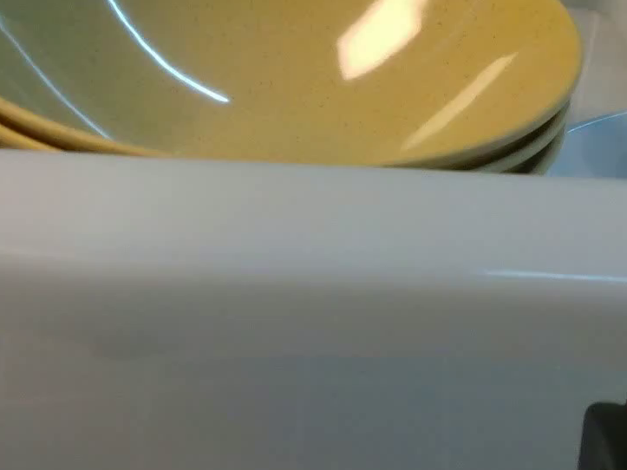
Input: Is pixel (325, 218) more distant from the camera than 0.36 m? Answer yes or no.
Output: no
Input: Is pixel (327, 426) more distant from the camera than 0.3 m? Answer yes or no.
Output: no
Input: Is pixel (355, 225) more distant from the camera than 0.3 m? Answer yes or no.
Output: no
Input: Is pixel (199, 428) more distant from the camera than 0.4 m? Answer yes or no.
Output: no
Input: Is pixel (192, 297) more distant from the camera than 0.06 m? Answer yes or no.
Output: yes
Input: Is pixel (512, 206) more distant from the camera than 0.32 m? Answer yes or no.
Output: no
